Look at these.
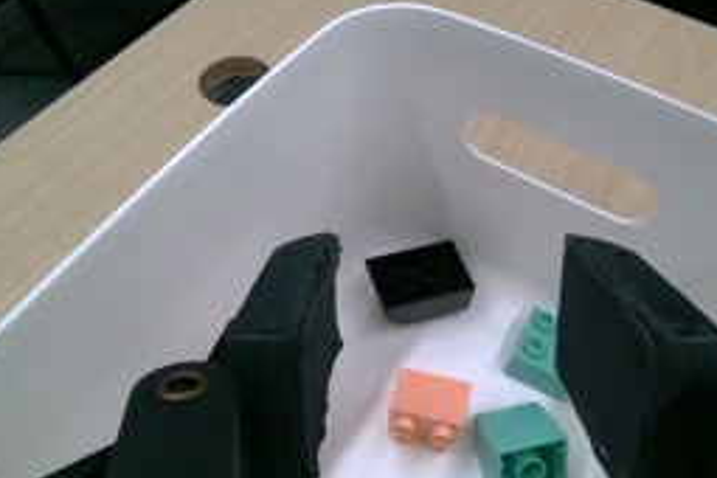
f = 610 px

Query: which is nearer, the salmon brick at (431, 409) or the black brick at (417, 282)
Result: the salmon brick
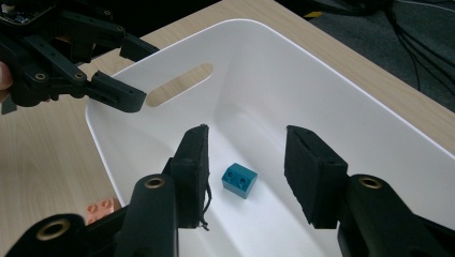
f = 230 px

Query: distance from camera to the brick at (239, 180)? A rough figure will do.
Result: about 26 cm
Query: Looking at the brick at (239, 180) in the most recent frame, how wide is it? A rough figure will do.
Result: about 4 cm
